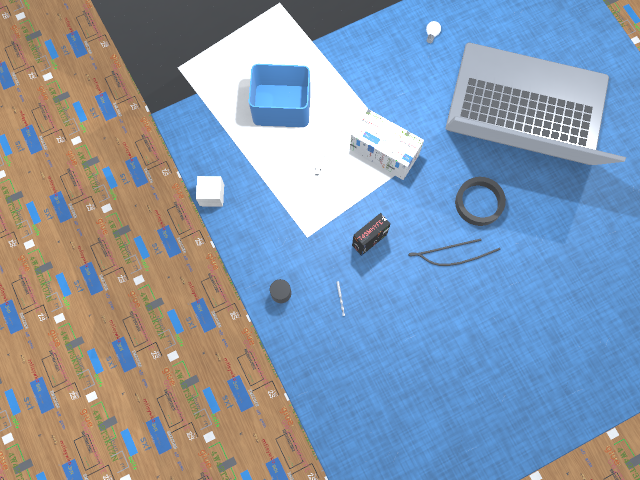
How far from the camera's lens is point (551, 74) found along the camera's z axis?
1475 mm

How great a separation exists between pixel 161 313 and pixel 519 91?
1.160 m

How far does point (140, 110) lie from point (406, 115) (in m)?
1.049

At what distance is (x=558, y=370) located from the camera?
4.324ft

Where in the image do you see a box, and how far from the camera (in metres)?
(385, 144), 1.364 metres

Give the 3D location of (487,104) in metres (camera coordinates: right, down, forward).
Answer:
(0.351, -0.284, 1.456)

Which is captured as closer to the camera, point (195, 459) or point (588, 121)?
point (588, 121)

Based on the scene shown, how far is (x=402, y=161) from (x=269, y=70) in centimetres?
33.4

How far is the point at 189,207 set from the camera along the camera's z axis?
2098 millimetres

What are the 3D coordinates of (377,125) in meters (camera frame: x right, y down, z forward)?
(0.114, -0.226, 1.375)

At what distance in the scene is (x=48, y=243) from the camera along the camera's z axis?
2.069 metres

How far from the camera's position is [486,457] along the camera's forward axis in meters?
1.276

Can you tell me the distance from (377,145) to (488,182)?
23.9 cm

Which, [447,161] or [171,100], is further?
[171,100]

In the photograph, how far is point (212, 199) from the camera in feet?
4.492

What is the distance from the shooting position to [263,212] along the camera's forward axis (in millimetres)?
1407

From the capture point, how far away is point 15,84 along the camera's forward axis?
7.261ft
